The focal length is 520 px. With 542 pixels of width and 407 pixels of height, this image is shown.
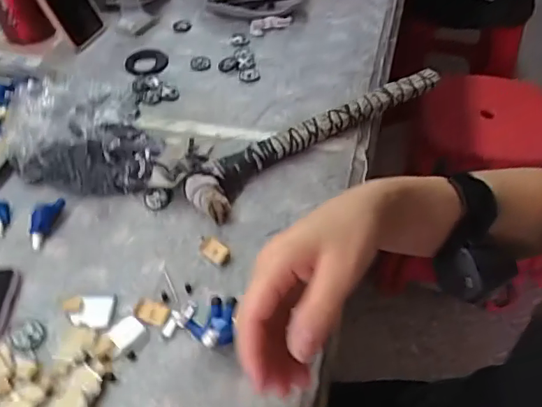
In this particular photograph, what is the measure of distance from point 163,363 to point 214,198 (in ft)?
0.547

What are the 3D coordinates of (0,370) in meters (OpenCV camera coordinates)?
(-0.215, 0.132, 0.412)

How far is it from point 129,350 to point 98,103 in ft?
1.034

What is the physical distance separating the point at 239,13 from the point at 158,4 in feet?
0.482

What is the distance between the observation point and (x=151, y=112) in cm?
66.7

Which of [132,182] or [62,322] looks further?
[132,182]

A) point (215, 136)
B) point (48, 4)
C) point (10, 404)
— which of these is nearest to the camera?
point (10, 404)

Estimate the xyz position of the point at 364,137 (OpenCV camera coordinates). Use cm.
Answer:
(11.4, -8.0, 63.2)

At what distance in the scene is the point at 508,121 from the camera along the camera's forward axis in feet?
3.541

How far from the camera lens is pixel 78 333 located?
1.500 feet

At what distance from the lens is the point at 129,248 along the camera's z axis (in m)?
0.525

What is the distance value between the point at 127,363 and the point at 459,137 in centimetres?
92.4

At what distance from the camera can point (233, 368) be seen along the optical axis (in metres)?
0.430

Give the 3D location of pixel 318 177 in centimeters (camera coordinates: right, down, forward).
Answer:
(5.2, -2.9, 57.6)

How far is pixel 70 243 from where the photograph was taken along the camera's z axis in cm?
52.8

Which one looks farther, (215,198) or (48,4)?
(48,4)

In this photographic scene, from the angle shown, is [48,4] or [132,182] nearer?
[132,182]

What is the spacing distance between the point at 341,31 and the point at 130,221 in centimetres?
44.1

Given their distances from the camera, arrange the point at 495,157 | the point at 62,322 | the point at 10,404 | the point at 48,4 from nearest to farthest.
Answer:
1. the point at 10,404
2. the point at 62,322
3. the point at 48,4
4. the point at 495,157

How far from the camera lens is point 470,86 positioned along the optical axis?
3.739ft

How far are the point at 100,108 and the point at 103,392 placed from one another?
34.8cm

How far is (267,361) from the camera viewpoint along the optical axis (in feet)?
0.875

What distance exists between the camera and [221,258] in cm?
49.3
